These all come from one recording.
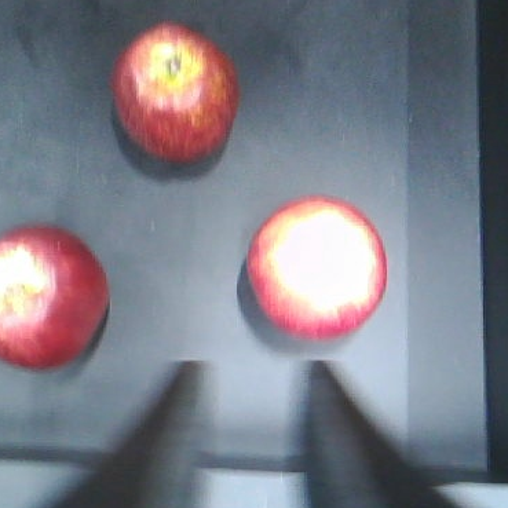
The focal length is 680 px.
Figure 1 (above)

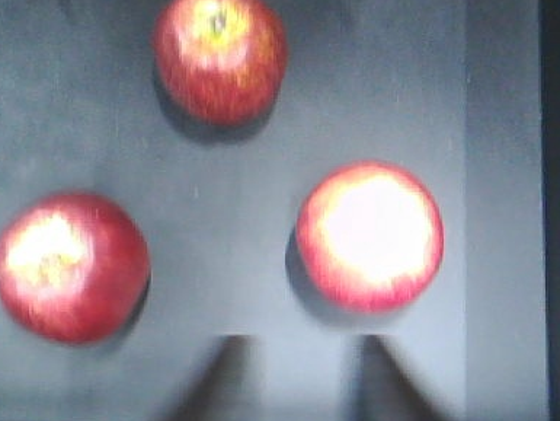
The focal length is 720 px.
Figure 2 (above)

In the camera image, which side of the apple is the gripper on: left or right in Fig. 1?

Right

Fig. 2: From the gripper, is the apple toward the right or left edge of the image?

Left

